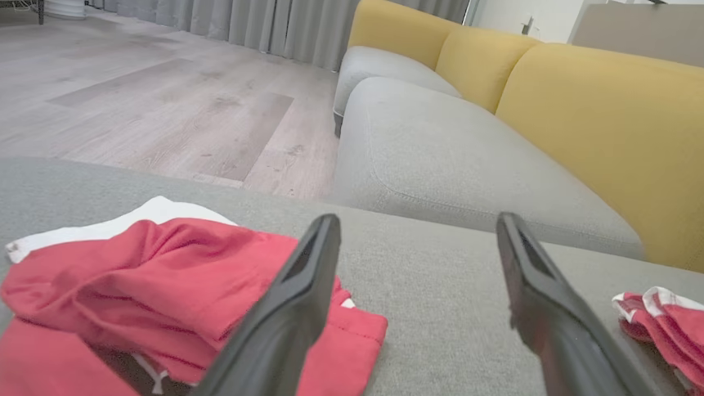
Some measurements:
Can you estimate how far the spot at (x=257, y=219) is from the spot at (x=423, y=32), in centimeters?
around 258.6 cm
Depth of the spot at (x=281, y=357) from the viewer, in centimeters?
around 6.9 cm
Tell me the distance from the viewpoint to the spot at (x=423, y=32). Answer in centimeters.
around 263.2 cm
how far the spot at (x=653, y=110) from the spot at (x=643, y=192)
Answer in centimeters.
around 19.0 cm
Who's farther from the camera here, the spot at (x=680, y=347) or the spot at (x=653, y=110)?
the spot at (x=653, y=110)
